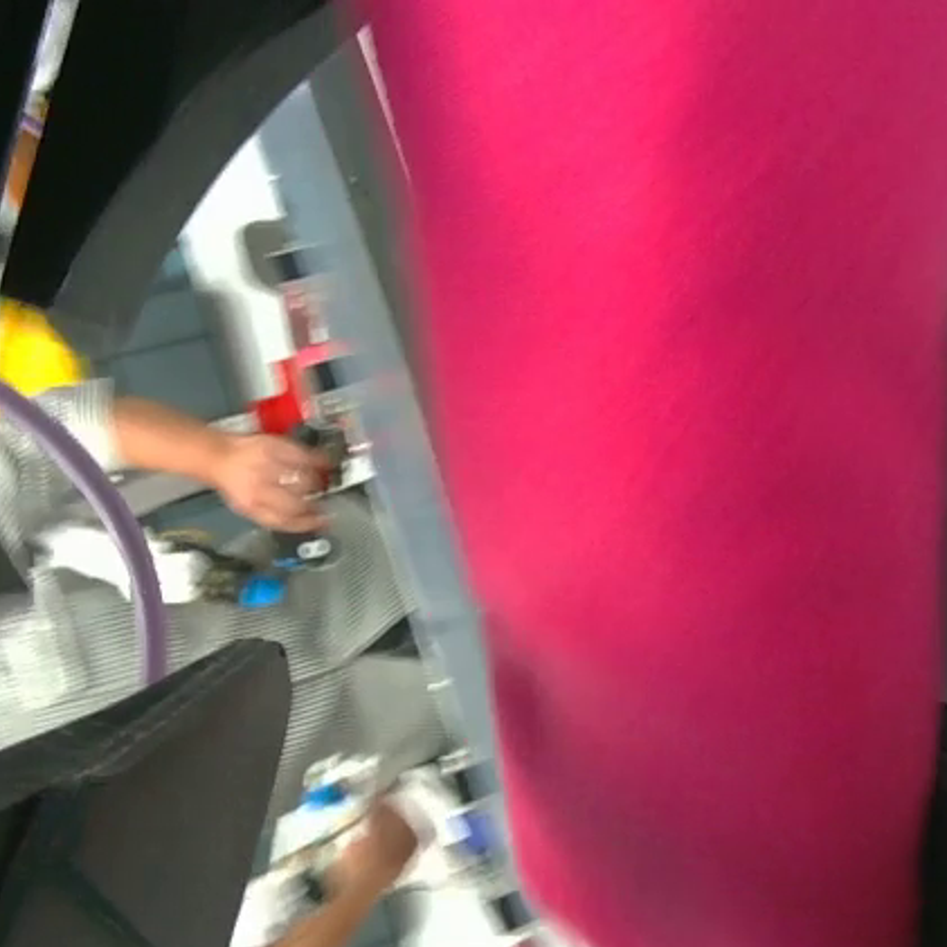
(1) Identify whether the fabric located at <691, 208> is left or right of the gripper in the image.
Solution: right
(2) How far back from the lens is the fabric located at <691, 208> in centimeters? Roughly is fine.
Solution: 8 centimeters
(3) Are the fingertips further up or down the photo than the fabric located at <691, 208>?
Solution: down
